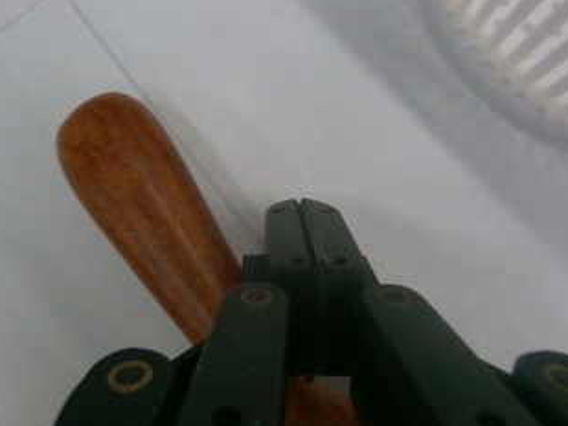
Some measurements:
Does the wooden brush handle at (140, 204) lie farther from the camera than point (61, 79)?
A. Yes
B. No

B

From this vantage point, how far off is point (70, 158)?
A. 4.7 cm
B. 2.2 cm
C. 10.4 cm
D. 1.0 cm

C

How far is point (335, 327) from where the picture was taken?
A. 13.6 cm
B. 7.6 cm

B

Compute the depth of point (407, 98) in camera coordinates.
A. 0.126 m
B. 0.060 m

A

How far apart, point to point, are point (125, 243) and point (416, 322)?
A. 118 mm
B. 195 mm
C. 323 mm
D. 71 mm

D

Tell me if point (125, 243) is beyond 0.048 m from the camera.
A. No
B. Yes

B

